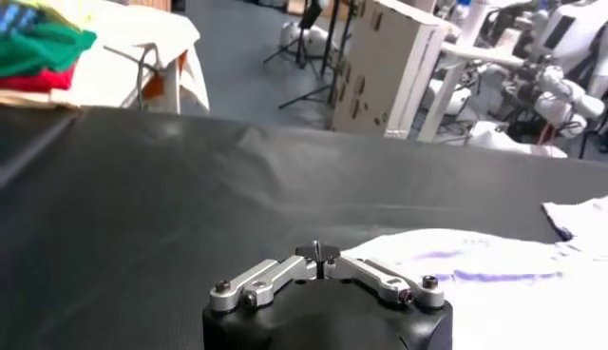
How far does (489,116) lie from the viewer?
118.07 inches

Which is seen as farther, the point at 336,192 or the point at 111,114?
the point at 111,114

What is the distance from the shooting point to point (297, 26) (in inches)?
137.28

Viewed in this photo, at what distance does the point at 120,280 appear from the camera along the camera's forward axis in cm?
23.7

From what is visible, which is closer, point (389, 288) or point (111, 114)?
point (389, 288)

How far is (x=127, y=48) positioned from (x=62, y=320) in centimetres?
55.4

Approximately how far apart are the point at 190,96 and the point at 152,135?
663 millimetres

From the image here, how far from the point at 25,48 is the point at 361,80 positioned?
135.3 cm

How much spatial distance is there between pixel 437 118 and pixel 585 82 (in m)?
0.849

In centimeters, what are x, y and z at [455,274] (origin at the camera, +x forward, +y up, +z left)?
(29.4, -9.3, -14.3)

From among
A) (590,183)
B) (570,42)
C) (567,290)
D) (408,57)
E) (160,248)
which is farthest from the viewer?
(570,42)

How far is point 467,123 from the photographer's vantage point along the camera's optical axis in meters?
2.746

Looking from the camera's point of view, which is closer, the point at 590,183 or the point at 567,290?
the point at 567,290

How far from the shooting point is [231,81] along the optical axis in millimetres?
2598

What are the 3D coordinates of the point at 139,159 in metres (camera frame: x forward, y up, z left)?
(0.352, 0.019, 0.187)

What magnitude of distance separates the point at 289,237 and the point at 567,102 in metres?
1.824

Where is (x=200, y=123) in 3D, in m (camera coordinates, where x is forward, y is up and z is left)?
(0.431, 0.073, 0.143)

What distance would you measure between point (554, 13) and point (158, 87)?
2.038 metres

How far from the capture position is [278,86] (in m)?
2.686

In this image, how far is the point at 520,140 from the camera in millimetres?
1967

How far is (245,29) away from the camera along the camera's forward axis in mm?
4003

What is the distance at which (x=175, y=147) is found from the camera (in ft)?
1.243

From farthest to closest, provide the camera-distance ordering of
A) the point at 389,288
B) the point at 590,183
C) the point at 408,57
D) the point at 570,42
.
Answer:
the point at 570,42
the point at 408,57
the point at 590,183
the point at 389,288
